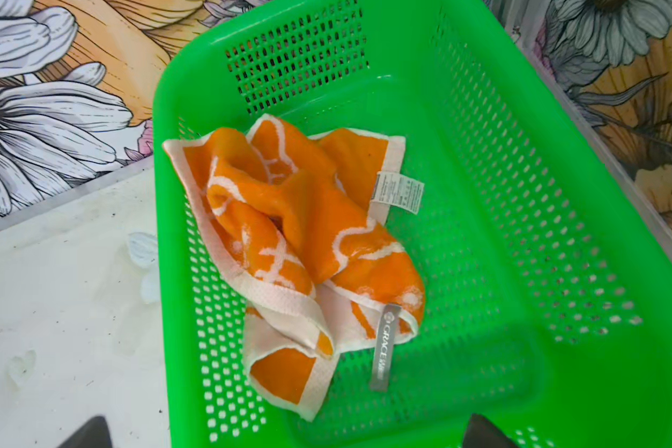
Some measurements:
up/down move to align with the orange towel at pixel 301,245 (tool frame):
Down: 1.6 in.
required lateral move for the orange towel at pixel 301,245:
Right.
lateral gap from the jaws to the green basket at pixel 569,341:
Right: 7.1 in.
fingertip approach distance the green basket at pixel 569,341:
4.3 in.
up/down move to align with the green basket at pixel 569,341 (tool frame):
Down: 2.8 in.
